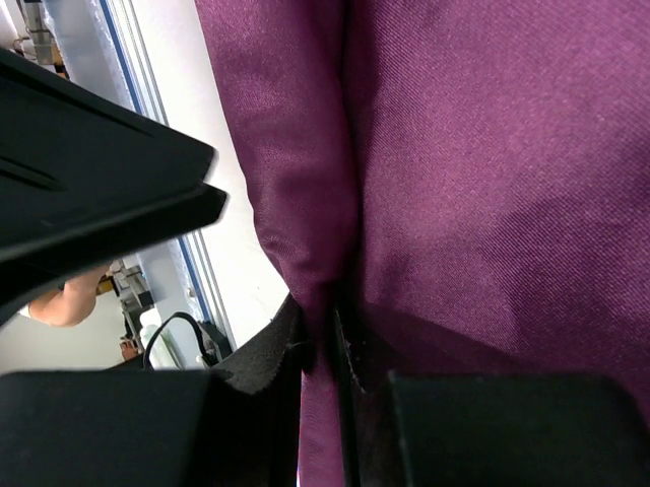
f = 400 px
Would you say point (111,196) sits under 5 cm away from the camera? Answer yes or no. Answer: No.
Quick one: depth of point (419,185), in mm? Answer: 96
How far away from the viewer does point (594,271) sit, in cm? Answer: 6.9
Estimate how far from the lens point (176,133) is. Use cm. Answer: 10.0
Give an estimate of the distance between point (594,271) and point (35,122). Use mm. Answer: 124
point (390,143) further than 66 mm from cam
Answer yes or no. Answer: Yes.
